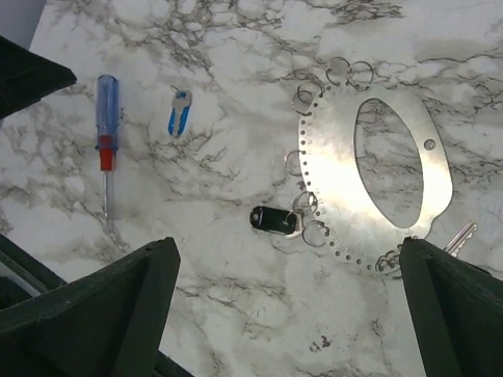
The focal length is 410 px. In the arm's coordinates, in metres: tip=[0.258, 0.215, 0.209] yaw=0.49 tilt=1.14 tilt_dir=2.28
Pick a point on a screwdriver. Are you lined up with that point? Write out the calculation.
Screwdriver: at (106, 84)
Spot straight below the gripper: (404, 268)
Offset right in the picture ≈ -0.334 m
Offset up in the picture ≈ 0.227 m
Picture right, in the arm's axes = (cos(yaw), sin(yaw)) = (cos(0.49), sin(0.49)) = (0.882, 0.471)
Picture up, in the arm's axes = (-sin(yaw), cos(yaw)) = (-0.471, 0.882)
Move = offset right × picture right + offset up × picture up = -0.334 × (0.882, 0.471) + 0.227 × (-0.471, 0.882) = (-0.402, 0.043) m
New position = tip + move = (0.258, 0.215) + (-0.402, 0.043) = (-0.144, 0.258) m
Distance to move = √((-0.402)² + 0.043²) = 0.404 m
Lined up (within 0.02 m)? 0.404 ≥ 0.02, so no
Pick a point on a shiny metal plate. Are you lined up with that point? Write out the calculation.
Shiny metal plate: at (363, 235)
Spot straight below the gripper: (404, 268)
Offset right in the picture ≈ -0.031 m
Offset up in the picture ≈ 0.028 m
Picture right, in the arm's axes = (cos(yaw), sin(yaw)) = (cos(0.49), sin(0.49)) = (0.882, 0.471)
Picture up, in the arm's axes = (-sin(yaw), cos(yaw)) = (-0.471, 0.882)
Move = offset right × picture right + offset up × picture up = -0.031 × (0.882, 0.471) + 0.028 × (-0.471, 0.882) = (-0.041, 0.010) m
New position = tip + move = (0.258, 0.215) + (-0.041, 0.010) = (0.217, 0.225) m
Distance to move = √((-0.041)² + 0.010²) = 0.042 m
Lined up (within 0.02 m)? 0.042 ≥ 0.02, so no
